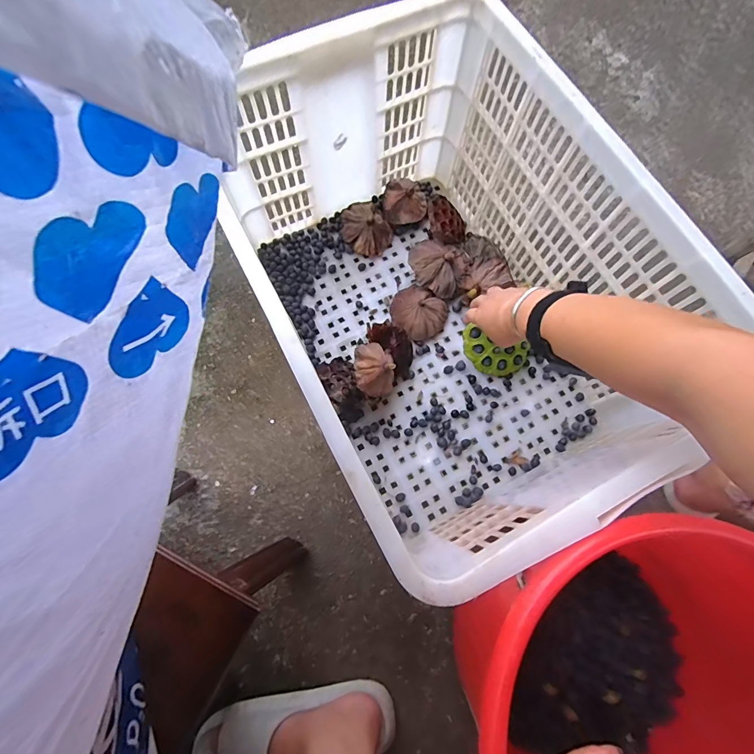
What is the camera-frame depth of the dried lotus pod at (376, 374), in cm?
57.2
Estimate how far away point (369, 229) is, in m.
0.666
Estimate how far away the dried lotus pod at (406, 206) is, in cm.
70.8
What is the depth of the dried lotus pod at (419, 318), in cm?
65.6
